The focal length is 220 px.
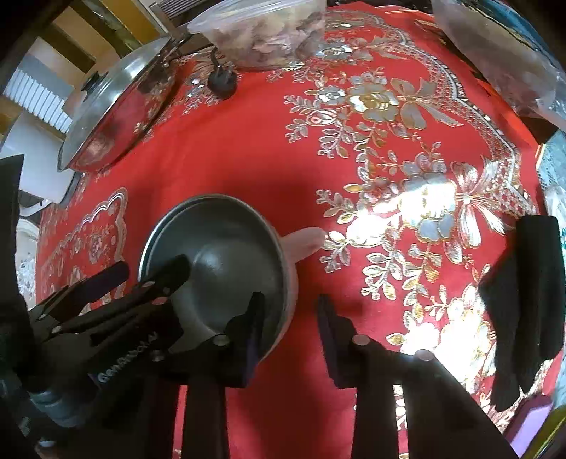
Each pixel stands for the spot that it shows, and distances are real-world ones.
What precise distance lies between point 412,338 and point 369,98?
198 millimetres

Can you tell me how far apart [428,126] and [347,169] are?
0.297ft

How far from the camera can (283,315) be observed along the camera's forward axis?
0.095 metres

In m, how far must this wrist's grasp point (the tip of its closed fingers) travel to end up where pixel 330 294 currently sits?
0.027

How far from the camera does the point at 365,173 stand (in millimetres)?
146

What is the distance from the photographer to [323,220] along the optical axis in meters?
0.146

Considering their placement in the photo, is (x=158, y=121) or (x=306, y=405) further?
(x=158, y=121)

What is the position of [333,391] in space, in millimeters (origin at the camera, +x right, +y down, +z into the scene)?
(30, 101, 122)

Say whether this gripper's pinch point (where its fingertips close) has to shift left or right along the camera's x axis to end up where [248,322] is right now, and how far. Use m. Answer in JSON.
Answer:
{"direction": "left", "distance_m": 0.019}

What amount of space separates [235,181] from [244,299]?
0.094m

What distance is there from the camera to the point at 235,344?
77 millimetres

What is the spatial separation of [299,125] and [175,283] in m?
0.156

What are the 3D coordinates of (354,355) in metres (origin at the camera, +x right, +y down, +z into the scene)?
(0.025, 0.043, 0.073)

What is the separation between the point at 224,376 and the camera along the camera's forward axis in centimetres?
6.1

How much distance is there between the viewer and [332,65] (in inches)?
6.84

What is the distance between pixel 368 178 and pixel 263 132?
9.8 centimetres

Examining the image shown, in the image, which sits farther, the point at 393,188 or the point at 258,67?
the point at 258,67

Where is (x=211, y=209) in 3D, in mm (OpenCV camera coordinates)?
(-46, -20, 125)

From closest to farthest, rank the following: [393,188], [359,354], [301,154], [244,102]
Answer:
1. [359,354]
2. [393,188]
3. [301,154]
4. [244,102]

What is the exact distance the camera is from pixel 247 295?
5.52 inches

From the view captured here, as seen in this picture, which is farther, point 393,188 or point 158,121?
point 158,121

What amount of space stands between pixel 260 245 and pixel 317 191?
0.184 feet

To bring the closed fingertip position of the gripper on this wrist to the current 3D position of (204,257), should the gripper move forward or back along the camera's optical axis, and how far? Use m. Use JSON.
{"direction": "forward", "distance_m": 0.019}

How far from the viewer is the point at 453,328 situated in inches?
4.33

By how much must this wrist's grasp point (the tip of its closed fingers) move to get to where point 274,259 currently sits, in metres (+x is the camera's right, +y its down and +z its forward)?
(-0.010, -0.026, 0.007)

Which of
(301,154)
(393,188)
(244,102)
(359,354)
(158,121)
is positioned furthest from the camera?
(158,121)

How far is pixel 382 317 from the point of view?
12.5 centimetres
